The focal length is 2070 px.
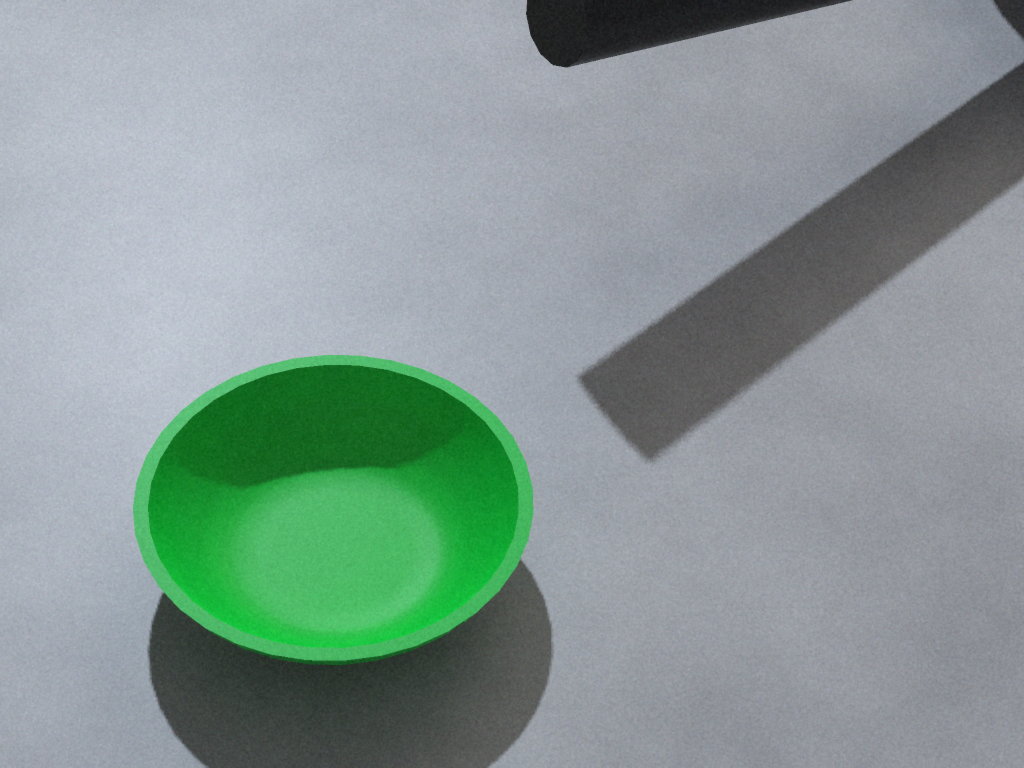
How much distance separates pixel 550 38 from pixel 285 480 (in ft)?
0.38

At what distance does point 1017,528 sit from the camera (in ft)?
1.47

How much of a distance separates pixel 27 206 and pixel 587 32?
0.490 ft

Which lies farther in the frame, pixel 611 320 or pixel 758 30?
pixel 758 30

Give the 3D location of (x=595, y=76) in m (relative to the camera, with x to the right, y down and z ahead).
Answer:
(0.022, -0.082, 0.552)

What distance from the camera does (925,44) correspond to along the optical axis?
0.57m

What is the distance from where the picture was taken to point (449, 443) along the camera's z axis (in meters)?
0.44

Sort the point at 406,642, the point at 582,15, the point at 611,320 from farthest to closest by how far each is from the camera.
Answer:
the point at 611,320
the point at 582,15
the point at 406,642

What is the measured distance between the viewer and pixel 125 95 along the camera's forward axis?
0.54 metres

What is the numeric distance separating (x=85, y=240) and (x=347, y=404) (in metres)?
0.09

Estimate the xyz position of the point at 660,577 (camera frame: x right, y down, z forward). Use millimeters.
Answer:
(31, 41, 436)

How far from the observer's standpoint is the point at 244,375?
44.3 cm

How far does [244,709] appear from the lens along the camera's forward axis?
409 millimetres

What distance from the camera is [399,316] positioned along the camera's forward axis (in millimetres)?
486

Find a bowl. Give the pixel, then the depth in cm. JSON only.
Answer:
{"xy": [333, 509], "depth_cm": 44.0}

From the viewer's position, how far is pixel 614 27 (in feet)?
1.50

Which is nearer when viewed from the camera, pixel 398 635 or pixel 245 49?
pixel 398 635

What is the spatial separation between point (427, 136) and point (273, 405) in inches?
4.49
